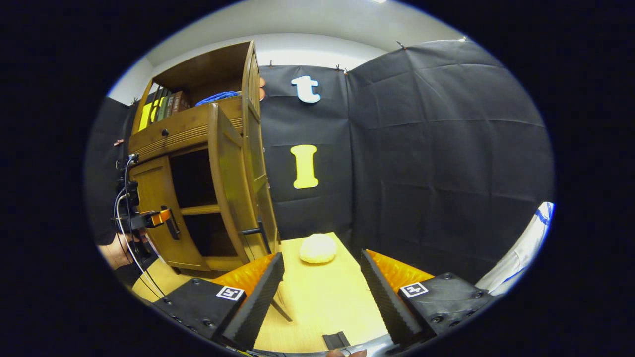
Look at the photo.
What's the straight distance from the spot at column 443, row 140 over to the spot at column 317, row 297?
87.0 centimeters.
checking depth order, the spot at column 318, row 157 or the spot at column 317, row 297 nearer the camera?
The spot at column 317, row 297.
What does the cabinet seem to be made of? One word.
Wood
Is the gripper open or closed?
The gripper is open.
Let me check the distance from the spot at column 304, row 192 to the spot at column 318, row 157.
27.0 centimeters.
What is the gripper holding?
Nothing
